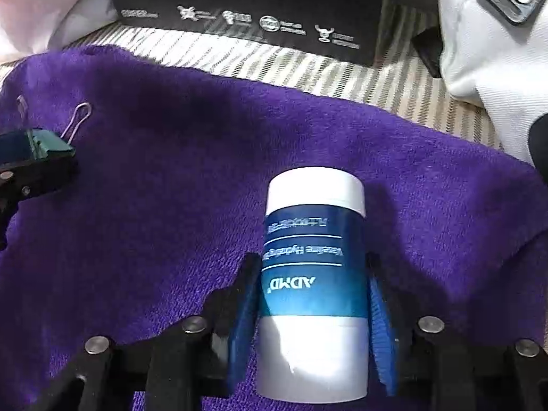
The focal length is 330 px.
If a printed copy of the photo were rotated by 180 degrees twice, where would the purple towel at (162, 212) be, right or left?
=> left
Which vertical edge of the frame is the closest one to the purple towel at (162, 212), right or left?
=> left
